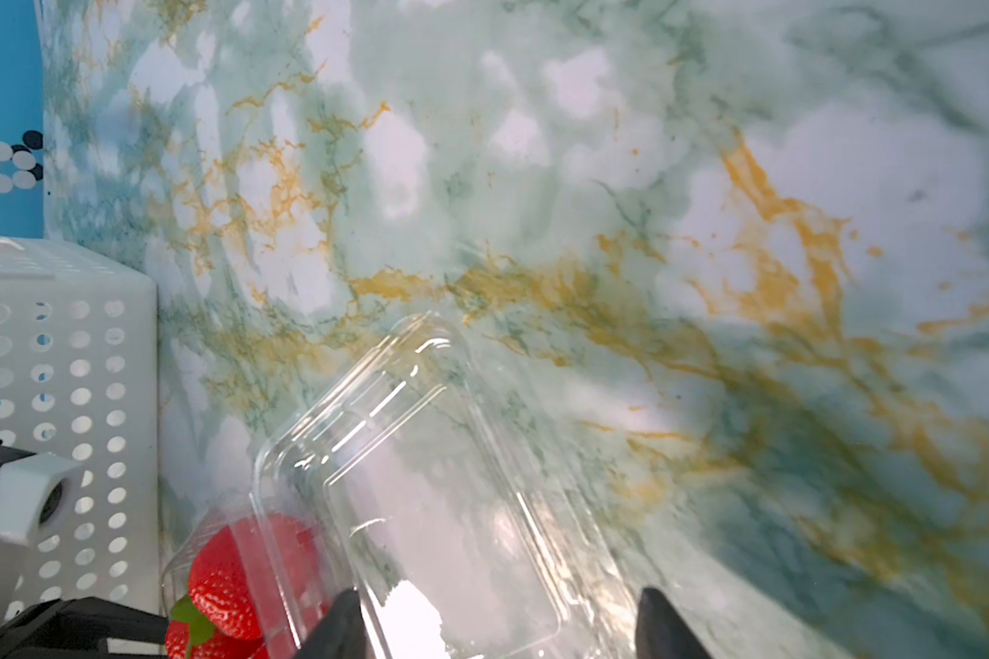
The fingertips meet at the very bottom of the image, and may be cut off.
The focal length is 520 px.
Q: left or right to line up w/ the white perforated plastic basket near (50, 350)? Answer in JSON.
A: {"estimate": "left"}
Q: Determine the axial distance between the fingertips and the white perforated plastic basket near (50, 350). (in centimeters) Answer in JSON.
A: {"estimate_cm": 16.3}
